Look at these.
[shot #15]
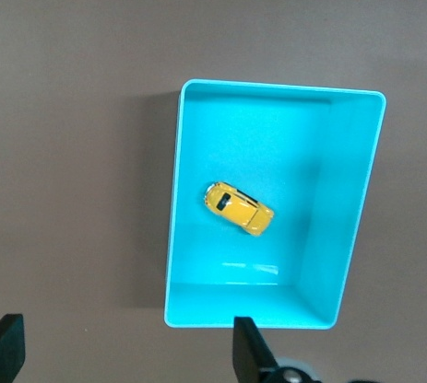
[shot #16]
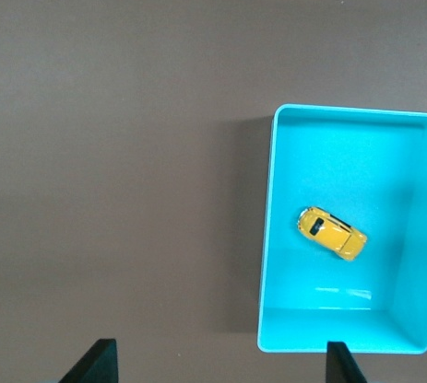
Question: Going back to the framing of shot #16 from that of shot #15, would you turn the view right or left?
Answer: Left.

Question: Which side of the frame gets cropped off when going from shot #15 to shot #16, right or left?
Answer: Right.

